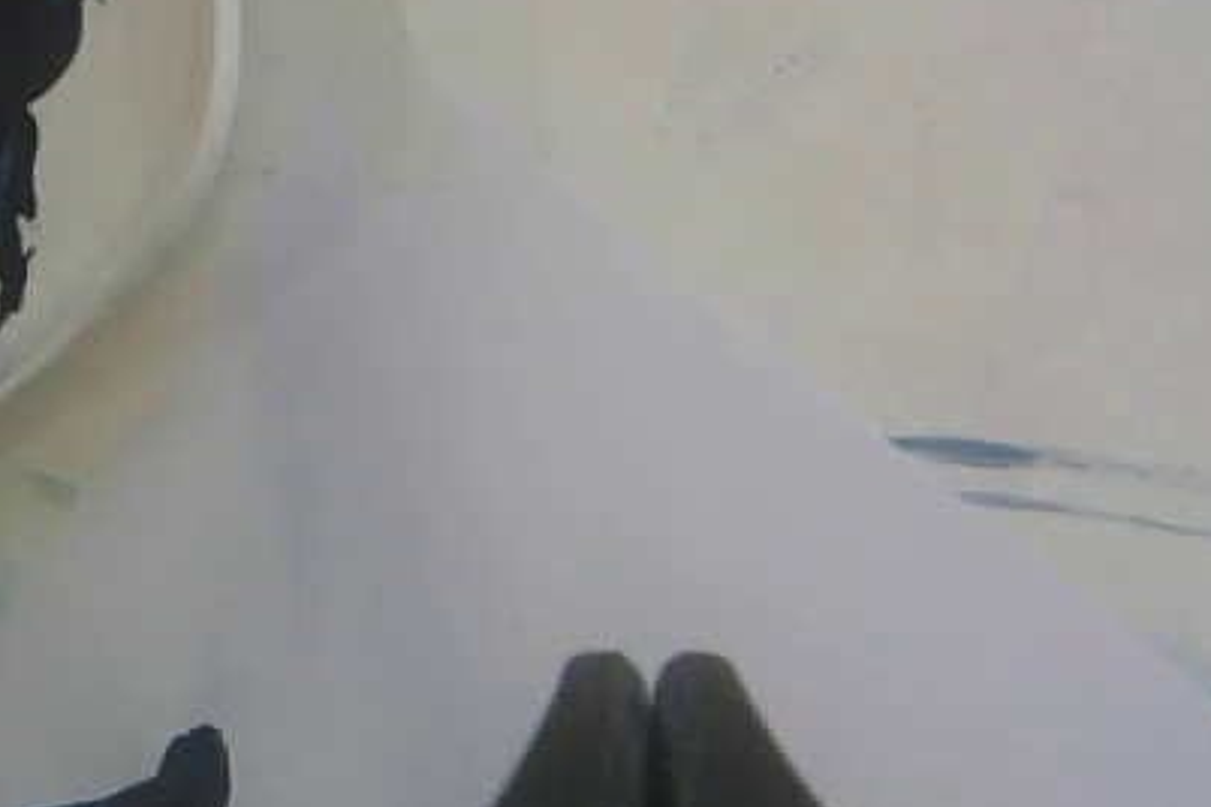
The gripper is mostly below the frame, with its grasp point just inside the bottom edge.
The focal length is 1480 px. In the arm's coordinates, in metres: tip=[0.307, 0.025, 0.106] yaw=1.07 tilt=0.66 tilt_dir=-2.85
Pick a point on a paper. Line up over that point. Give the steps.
Paper: at (459, 453)
Spot straight below the gripper: (949, 676)
Gap right in the image ≈ -0.081 m
Gap up in the image ≈ 0.031 m
Image right, in the arm's axes = (cos(yaw), sin(yaw)) = (cos(1.07), sin(1.07)) = (0.480, 0.877)
Image up, in the arm's axes = (-sin(yaw), cos(yaw)) = (-0.877, 0.480)
Move = gap right × image right + gap up × image up = -0.081 × (0.480, 0.877) + 0.031 × (-0.877, 0.480) = (-0.066, -0.056) m
Target = tip + move = (0.307, 0.025) + (-0.066, -0.056) = (0.241, -0.031) m
Distance to move = √((-0.066)² + (-0.056)²) = 0.087 m
Lined up before the move (within 0.02 m)? 0.087 ≥ 0.02, so no
